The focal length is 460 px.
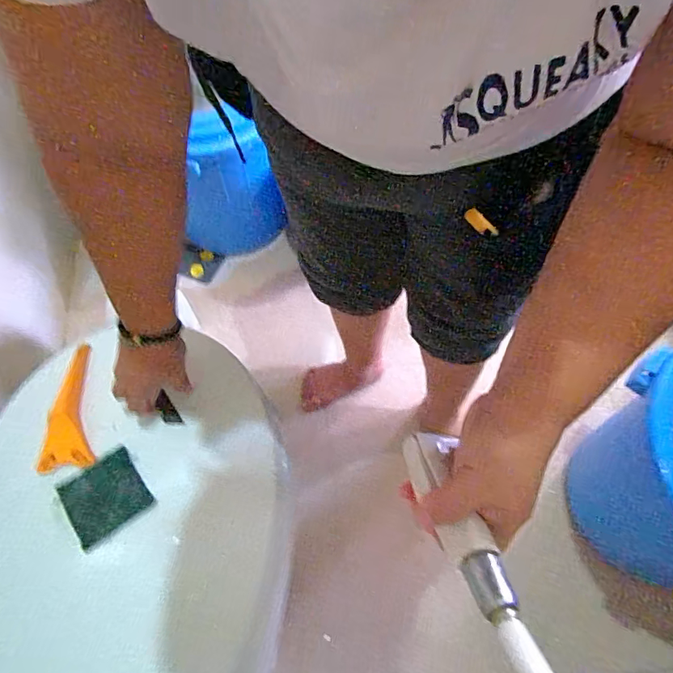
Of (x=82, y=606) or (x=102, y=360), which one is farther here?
(x=102, y=360)

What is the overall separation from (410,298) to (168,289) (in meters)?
0.375

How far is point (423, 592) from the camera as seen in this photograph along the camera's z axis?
80.7 centimetres

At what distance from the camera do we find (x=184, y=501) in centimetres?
47.7

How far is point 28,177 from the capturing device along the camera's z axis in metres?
1.059

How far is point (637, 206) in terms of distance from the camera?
26.3 centimetres

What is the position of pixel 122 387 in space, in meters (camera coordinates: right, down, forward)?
(-0.228, 0.054, 0.475)

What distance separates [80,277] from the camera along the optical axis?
1141 millimetres

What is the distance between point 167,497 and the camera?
1.553 feet

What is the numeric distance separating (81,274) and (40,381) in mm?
699

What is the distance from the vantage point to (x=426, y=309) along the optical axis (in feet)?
2.237

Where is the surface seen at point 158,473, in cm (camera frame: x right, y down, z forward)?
(-19.3, 14.8, 48.0)

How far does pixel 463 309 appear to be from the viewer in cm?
64.9

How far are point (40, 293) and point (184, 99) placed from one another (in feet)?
2.801

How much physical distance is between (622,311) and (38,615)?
0.537 m

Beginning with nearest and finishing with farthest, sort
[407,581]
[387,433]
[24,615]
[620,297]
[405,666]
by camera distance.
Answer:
[620,297], [24,615], [405,666], [407,581], [387,433]

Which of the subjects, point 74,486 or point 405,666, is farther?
point 405,666

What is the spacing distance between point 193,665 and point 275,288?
2.884 feet

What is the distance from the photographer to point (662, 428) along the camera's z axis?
0.701 m

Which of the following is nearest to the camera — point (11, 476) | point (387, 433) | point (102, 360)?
point (11, 476)

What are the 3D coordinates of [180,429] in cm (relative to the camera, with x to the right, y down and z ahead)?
(-17.5, 10.5, 50.4)

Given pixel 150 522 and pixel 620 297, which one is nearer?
pixel 620 297

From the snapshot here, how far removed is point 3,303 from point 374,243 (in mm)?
802
